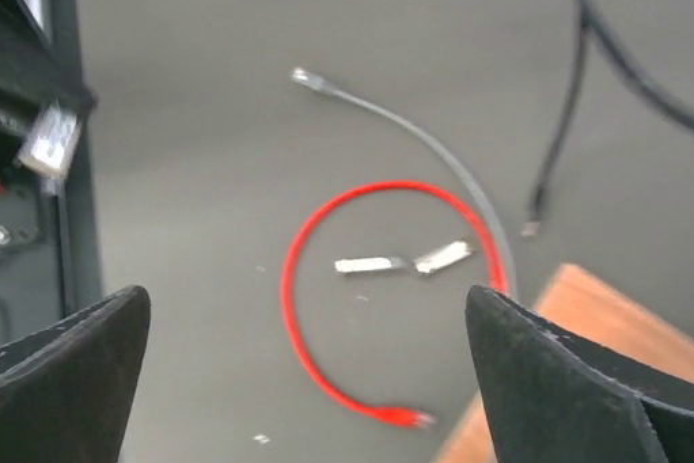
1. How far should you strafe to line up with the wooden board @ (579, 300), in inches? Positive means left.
-8.7
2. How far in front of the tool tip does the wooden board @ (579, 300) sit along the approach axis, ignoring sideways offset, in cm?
15.7
